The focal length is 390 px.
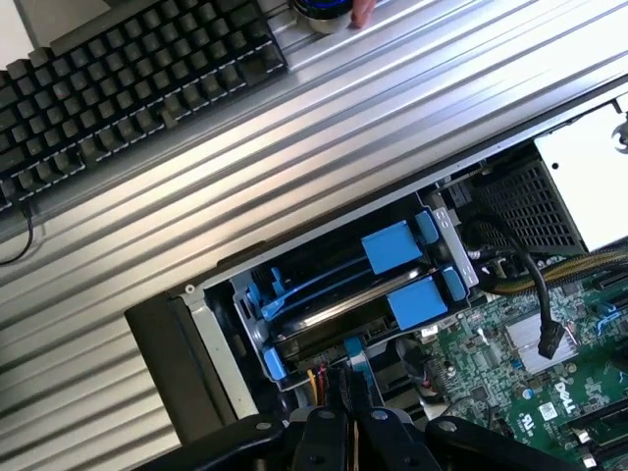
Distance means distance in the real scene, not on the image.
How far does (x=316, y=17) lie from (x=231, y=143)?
14.1 centimetres

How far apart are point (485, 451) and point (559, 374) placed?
30.4 cm

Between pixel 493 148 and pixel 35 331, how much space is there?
44.6cm

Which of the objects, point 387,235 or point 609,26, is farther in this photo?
point 609,26

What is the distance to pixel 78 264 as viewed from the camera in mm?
387

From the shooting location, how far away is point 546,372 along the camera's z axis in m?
0.329

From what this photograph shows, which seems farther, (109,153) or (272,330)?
(109,153)

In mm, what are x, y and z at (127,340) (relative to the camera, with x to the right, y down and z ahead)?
(-185, 101, 382)

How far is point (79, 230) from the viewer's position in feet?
1.270

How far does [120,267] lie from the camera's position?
0.384 meters

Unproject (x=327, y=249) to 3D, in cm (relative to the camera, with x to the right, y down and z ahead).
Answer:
(0.9, 0.6, 24.8)

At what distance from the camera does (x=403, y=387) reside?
26.5 centimetres

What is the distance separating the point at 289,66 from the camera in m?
0.373

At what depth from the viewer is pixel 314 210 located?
0.370 meters

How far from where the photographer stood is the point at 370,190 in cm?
36.6

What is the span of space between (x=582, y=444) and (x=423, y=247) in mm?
241

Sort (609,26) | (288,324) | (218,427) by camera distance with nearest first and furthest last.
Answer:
(218,427)
(288,324)
(609,26)

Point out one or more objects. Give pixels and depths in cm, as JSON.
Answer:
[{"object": "blue-framed silver disk", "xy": [348, 299], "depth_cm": 21.6}]
